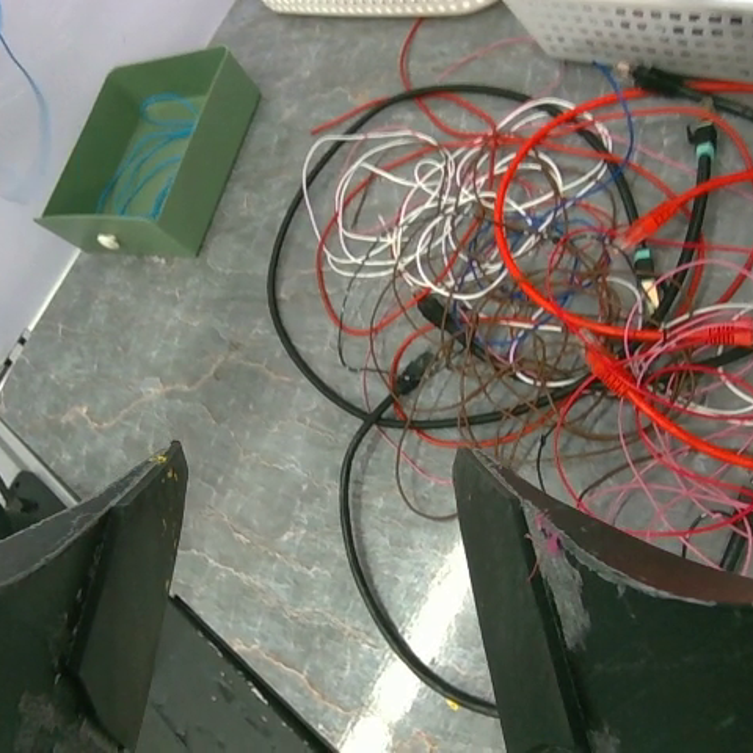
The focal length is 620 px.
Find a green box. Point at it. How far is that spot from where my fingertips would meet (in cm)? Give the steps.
Where the fingertips would meet: pixel (320, 463), depth: about 14.9 cm
Green box: pixel (190, 212), depth: about 55.9 cm
Ahead = object depth - fingertip depth = 55.9 - 14.9 = 41.0 cm
Right of the fingertips: about -12.4 cm
Down from the fingertips: about -17.2 cm
Distance = sqrt(ahead^2 + right^2 + down^2) = sqrt(41.0^2 + (-12.4)^2 + (-17.2)^2) = 46.2 cm
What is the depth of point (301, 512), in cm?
43.1
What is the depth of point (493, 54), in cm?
48.8
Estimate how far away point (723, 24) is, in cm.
32.3
